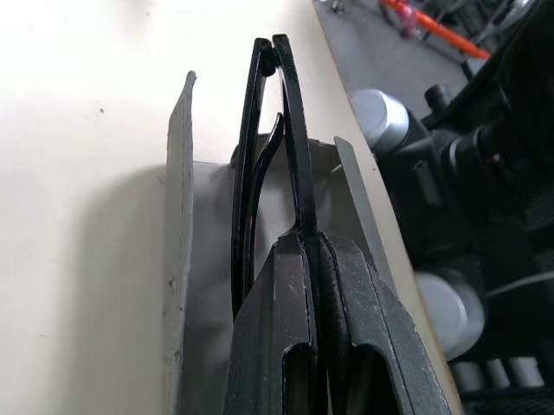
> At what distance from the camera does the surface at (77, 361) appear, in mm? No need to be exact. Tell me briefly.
106 millimetres, roughly.
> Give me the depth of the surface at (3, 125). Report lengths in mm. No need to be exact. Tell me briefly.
Depth: 127 millimetres.
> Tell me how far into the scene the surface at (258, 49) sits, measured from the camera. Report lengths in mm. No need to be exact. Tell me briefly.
About 113 millimetres.
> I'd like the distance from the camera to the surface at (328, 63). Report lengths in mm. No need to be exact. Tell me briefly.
Approximately 239 millimetres.
